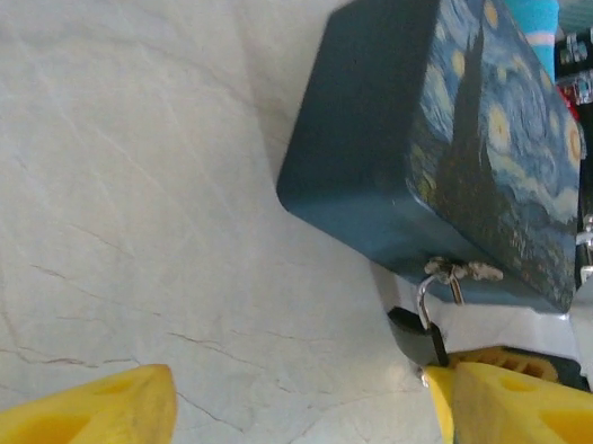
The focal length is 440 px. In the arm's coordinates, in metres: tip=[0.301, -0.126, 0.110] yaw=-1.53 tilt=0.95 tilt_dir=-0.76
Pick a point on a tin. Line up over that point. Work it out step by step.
Tin: pixel (485, 140)
Where the gripper would land: (130, 349)
Gap right in the image ~ 0.116 m
Gap up in the image ~ 0.083 m
Image right, in the arm's axes = (cos(yaw), sin(yaw)) = (cos(-1.53), sin(-1.53)) = (0.041, -0.999)
Image up, in the arm's axes = (-sin(yaw), cos(yaw)) = (0.999, 0.041)
Move = gap right * image right + gap up * image up = 0.116 * (0.041, -0.999) + 0.083 * (0.999, 0.041) = (0.088, -0.112) m
New position = tip + move = (0.301, -0.126) + (0.088, -0.112) = (0.389, -0.238) m
Length of the move = sqrt(0.088**2 + (-0.112)**2) = 0.142 m
Lined up before moving (within 0.02 m)? 0.142 >= 0.02, so no
